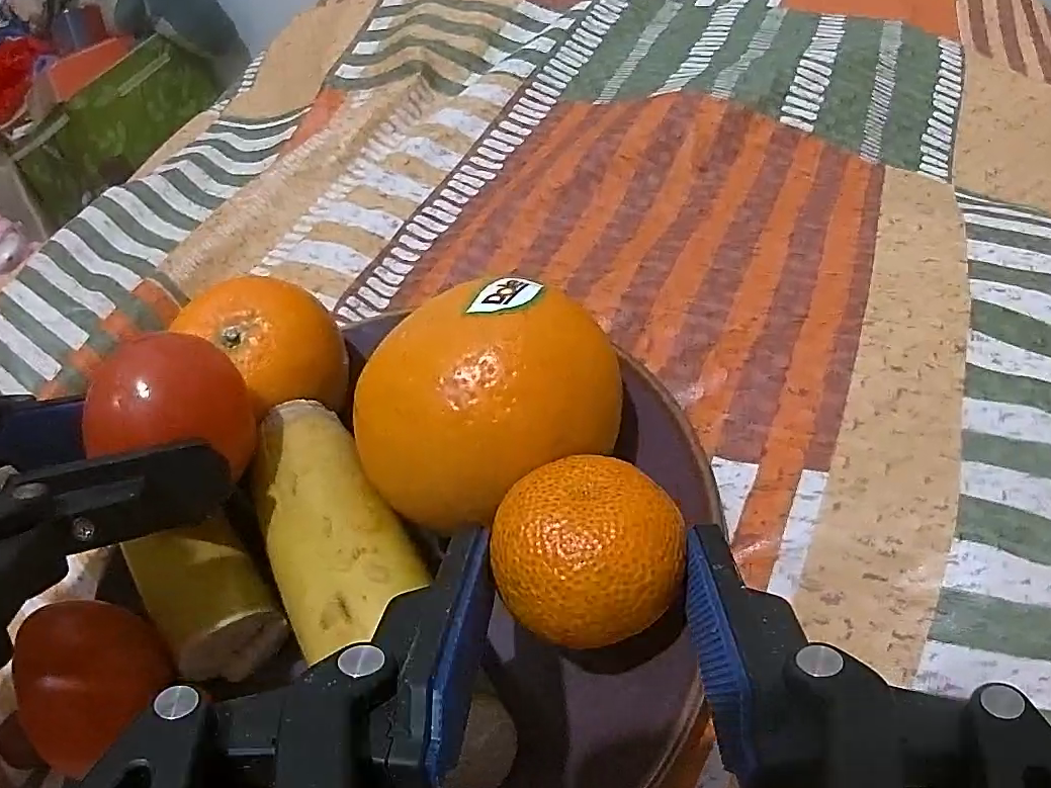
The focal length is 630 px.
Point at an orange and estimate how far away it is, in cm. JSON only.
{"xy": [586, 541], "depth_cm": 10.4}
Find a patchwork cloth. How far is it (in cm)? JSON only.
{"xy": [815, 158], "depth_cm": 24.5}
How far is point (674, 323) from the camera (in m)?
0.190
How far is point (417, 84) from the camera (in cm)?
33.1
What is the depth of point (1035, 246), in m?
0.179
